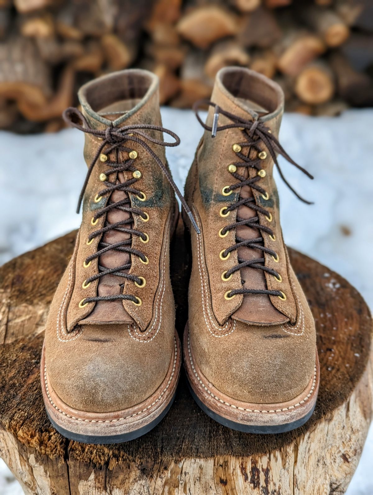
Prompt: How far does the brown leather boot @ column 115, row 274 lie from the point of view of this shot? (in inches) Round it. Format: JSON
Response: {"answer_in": 19}

